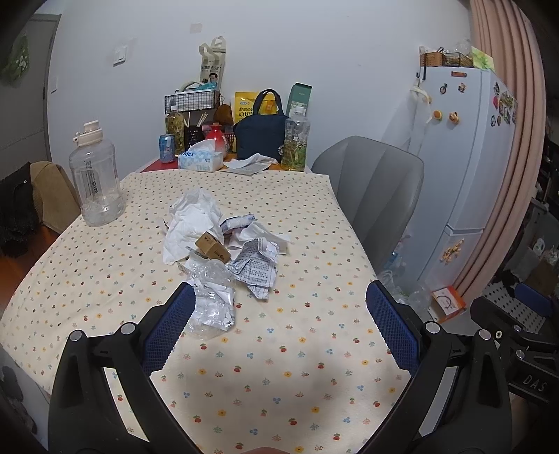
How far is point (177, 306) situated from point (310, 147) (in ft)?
3.780

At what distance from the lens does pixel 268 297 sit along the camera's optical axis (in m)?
0.275

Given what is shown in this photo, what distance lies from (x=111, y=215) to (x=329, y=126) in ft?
3.553

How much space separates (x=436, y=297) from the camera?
1.036 m

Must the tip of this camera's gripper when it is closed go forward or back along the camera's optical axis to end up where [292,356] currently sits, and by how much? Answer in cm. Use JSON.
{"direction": "forward", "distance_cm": 7.2}

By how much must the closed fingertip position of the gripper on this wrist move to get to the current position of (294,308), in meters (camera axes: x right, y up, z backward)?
(0.020, -0.075, -0.131)

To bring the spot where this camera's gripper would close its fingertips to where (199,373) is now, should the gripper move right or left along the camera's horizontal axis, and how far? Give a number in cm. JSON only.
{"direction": "left", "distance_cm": 8.2}

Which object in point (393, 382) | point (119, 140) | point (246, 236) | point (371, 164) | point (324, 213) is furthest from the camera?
point (119, 140)

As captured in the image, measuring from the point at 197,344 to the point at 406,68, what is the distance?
1.526 metres

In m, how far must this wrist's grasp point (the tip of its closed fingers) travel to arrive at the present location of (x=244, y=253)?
0.145

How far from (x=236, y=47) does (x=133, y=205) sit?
3.044 ft

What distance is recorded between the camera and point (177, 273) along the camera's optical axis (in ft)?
0.944

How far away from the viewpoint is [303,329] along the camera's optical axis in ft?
0.770

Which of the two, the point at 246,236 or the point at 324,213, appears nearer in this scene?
the point at 246,236

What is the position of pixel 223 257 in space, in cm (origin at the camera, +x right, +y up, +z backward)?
(-8.2, -5.1, -31.0)

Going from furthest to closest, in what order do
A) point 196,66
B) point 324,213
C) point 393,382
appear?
point 196,66 → point 324,213 → point 393,382

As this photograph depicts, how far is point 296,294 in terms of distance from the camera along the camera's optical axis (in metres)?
0.282

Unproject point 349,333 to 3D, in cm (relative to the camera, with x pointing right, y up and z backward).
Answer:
(8.7, -13.6, -23.1)

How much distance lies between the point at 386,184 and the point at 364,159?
0.504 feet

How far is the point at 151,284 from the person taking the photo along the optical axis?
26.2 cm

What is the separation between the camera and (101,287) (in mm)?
232

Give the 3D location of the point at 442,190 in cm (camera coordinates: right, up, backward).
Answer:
(85.9, 17.2, -88.0)

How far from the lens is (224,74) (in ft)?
2.866

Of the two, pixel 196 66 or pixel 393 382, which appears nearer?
pixel 393 382

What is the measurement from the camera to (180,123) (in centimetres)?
78.4

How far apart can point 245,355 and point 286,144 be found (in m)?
0.665
